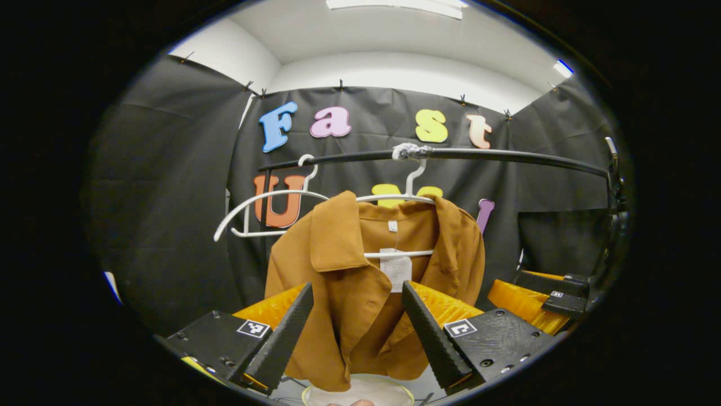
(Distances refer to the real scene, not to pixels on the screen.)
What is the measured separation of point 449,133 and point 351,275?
0.926 metres

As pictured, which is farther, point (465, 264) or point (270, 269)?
point (465, 264)

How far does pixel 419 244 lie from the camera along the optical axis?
25.0 centimetres

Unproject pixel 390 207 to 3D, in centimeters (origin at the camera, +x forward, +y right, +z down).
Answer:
(27.2, 4.6, 0.3)

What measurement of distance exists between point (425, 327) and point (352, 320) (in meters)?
0.143

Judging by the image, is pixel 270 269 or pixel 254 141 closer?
pixel 270 269

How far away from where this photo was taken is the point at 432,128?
2.596 ft

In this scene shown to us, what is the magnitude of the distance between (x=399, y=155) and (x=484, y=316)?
0.236 meters

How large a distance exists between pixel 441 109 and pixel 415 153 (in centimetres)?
86.0

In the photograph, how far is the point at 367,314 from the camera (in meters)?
0.180

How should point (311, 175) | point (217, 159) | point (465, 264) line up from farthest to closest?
point (217, 159) → point (311, 175) → point (465, 264)

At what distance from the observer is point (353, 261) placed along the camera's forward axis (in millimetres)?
186

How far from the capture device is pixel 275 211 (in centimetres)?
80.2

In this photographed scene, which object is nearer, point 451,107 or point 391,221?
point 391,221

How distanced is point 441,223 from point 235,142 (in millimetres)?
1113

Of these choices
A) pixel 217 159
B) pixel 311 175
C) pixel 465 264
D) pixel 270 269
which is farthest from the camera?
pixel 217 159

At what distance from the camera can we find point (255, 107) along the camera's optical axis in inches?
33.46

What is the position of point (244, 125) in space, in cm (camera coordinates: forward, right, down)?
(82.8, -70.4, -55.8)

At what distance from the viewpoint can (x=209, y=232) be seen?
0.649 meters

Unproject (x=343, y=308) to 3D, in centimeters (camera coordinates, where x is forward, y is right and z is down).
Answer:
(19.5, -2.1, 14.7)

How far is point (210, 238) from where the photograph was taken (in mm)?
649

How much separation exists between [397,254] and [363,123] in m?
0.801

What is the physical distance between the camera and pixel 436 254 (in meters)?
0.234
